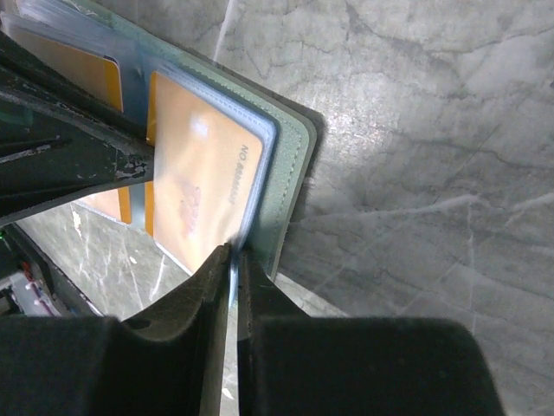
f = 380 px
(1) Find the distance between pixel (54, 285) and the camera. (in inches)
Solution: 18.5 inches
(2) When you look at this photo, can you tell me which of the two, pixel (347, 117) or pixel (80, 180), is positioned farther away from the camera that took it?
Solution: pixel (80, 180)
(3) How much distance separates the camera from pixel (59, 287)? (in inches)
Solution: 17.9 inches
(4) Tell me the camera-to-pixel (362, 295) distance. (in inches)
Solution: 5.0 inches
